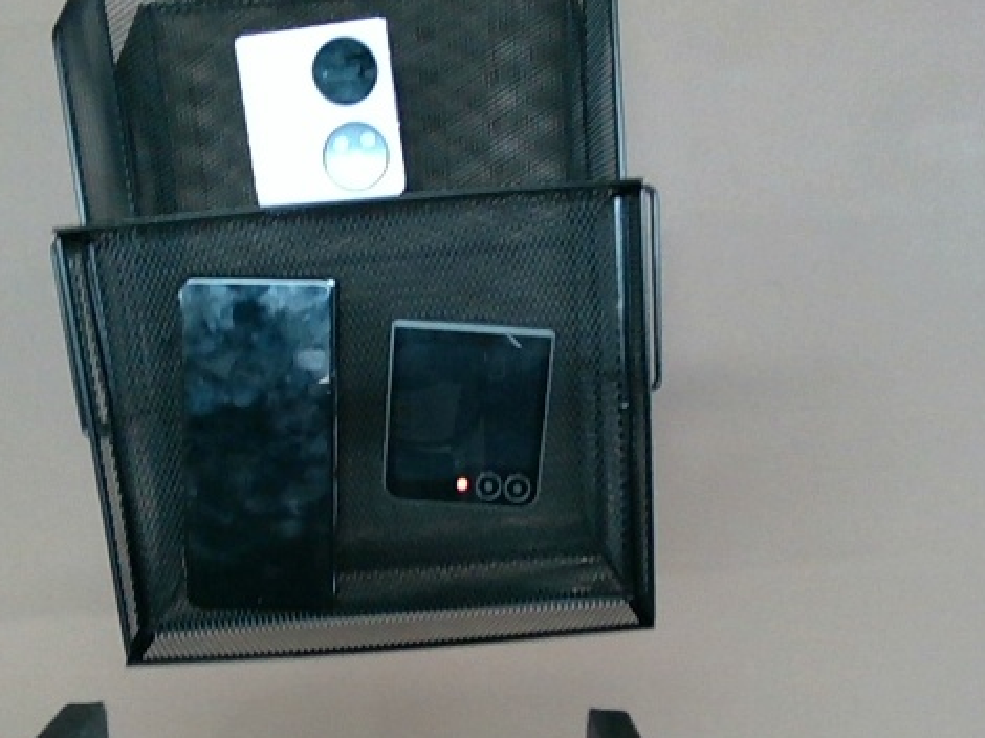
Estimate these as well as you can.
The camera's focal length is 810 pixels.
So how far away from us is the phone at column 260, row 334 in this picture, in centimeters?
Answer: That's 36.5 centimeters.
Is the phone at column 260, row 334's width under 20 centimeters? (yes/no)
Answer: Yes
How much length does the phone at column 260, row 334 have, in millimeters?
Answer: Estimated 157 millimeters.
